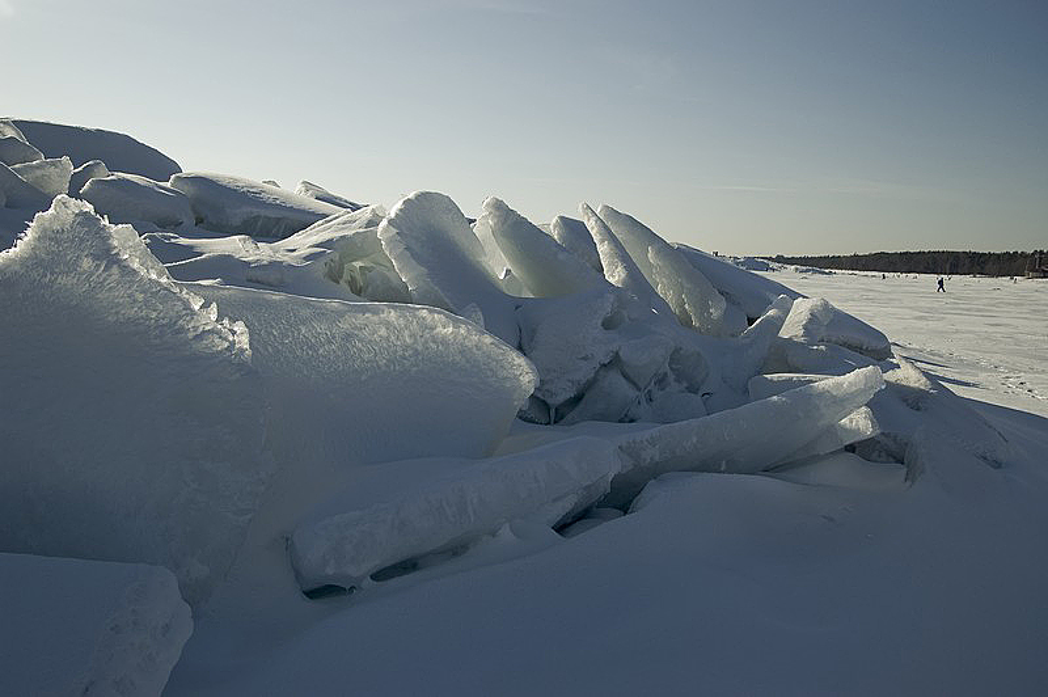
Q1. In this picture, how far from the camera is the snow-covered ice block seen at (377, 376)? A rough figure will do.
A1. approximately 3.3 metres

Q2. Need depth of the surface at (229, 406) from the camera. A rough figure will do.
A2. approximately 2.6 metres

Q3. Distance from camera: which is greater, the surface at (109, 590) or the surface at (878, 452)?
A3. the surface at (878, 452)

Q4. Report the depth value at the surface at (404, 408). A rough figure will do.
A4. approximately 3.3 metres

